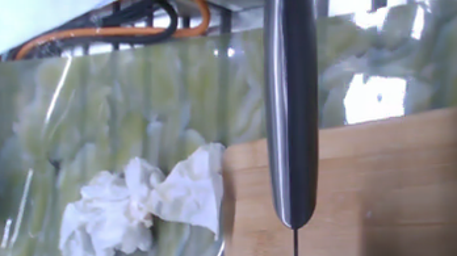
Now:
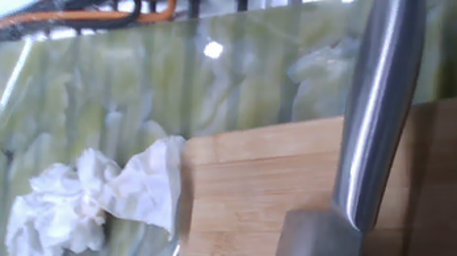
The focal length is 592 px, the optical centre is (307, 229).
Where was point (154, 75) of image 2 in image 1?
[191, 87]
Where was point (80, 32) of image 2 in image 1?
[118, 47]
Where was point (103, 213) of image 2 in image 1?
[150, 216]
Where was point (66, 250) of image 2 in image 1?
[117, 251]
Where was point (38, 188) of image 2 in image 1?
[88, 195]
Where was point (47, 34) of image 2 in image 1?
[86, 50]
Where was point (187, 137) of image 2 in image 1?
[225, 144]
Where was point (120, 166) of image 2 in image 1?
[164, 172]
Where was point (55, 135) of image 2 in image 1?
[100, 145]
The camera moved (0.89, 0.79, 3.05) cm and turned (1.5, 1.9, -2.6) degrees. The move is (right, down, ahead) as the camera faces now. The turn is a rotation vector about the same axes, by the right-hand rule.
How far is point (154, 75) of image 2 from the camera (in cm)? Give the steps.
Match in image 1: (191, 87)
Lens distortion: small
With the camera's turn undone = (191, 87) rotated by (-1.5, -1.9, 2.6) degrees = (177, 97)
Disparity in x = 177 − 154 = 23 px
Pixels from centre = 177 − 307 = -130 px
Depth = (focal length × move right − pixels from centre × move ahead) / disparity = (592 × 0.89 − (-130) × 3.05) / 23 = (526.88 − (-396.5)) / 23 = 923.38 / 23 = 40.1 cm
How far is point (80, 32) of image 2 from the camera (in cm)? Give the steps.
Match in image 1: (118, 47)
Lens distortion: small
With the camera's turn undone = (118, 47) rotated by (-1.5, -1.9, 2.6) degrees = (106, 53)
Disparity in x = 106 − 80 = 26 px
Pixels from centre = 106 − 307 = -201 px
Depth = (focal length × move right − pixels from centre × move ahead) / disparity = (592 × 0.89 − (-201) × 3.05) / 26 = (526.88 − (-613.05)) / 26 = 1139.93 / 26 = 43.8 cm
